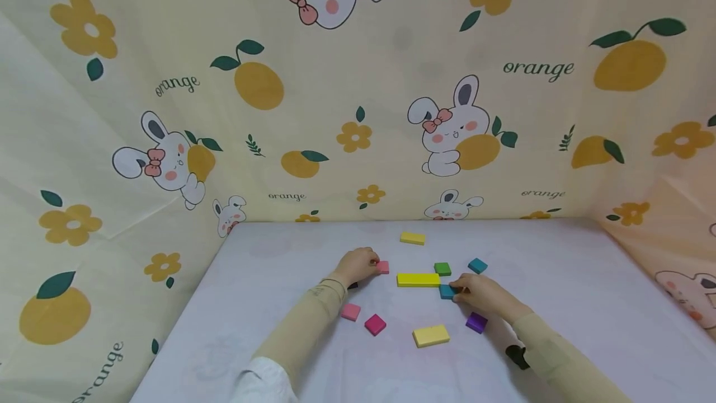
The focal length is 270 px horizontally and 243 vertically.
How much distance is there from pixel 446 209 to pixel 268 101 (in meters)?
0.51

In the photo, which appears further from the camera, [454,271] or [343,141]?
[454,271]

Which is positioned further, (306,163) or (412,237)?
(412,237)

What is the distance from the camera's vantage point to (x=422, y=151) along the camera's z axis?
1.819ft

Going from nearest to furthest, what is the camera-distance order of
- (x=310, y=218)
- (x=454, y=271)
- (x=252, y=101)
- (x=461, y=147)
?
(x=252, y=101)
(x=461, y=147)
(x=454, y=271)
(x=310, y=218)

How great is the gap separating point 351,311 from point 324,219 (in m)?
0.31

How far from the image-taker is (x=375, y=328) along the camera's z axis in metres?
0.51

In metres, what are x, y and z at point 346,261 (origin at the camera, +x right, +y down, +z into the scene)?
(-0.010, 0.137, 0.552)

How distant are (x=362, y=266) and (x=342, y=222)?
24.6cm

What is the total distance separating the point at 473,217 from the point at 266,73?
62.6cm

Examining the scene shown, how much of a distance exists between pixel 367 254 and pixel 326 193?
20.8 centimetres

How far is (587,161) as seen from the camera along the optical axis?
0.57 meters

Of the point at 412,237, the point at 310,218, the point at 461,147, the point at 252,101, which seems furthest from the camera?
the point at 310,218

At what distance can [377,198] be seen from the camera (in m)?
0.68

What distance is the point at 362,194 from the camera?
2.174ft

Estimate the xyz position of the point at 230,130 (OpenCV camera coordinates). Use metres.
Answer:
(-0.250, -0.161, 0.549)

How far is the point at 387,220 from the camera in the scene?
0.76 metres

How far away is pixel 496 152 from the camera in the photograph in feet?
1.79

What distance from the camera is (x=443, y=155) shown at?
1.833 ft

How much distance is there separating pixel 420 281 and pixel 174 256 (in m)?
0.54

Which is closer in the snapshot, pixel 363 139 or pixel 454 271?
pixel 363 139

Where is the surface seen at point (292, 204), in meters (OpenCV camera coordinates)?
(-0.161, 0.010, 0.725)

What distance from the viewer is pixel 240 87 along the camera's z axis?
47.2 cm
